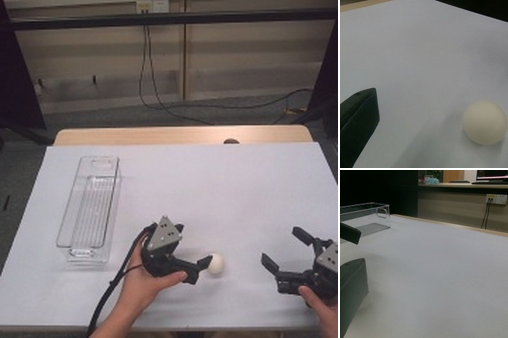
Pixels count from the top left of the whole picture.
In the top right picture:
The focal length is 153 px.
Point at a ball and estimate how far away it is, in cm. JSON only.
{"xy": [485, 122], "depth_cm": 13.5}
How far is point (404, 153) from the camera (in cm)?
13.7
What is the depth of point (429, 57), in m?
0.248
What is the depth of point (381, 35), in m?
0.283
